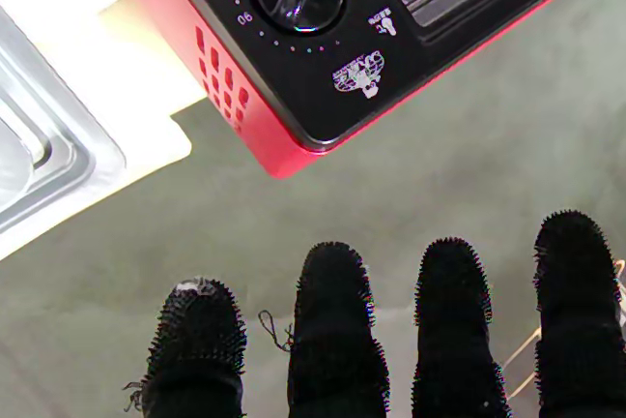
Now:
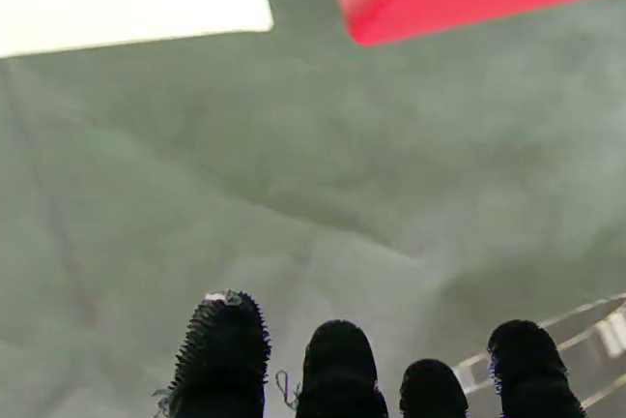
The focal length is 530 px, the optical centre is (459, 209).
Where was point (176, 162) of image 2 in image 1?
[149, 312]
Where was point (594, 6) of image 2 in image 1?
hidden
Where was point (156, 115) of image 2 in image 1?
[114, 277]
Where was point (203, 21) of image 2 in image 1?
[125, 171]
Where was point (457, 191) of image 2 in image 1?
[426, 229]
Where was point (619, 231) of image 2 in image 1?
[592, 204]
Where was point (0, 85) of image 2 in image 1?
out of view
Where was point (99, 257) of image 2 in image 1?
out of view
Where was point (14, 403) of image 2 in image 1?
out of view
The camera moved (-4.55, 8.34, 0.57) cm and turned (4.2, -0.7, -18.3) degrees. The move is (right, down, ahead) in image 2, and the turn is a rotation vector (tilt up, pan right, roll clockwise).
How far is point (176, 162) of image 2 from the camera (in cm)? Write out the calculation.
Match in image 1: (149, 312)
Lens distortion: small
Without the rotation = (149, 312) rotated by (-4.2, 0.7, 18.3) degrees = (132, 249)
Disparity in y = 249 − 162 = 87 px
Pixels from centre = 249 − 209 = 40 px
Depth = (focal length × move down − pixels from centre × move ahead) / disparity = (530 × 8.34 − 40 × 0.57) / 87 = (4420.2 − 22.8) / 87 = 4397.4 / 87 = 50.5 cm
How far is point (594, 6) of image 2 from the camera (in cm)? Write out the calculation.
Match in image 1: hidden, so can't triangulate
Depth ≈ 74.8 cm
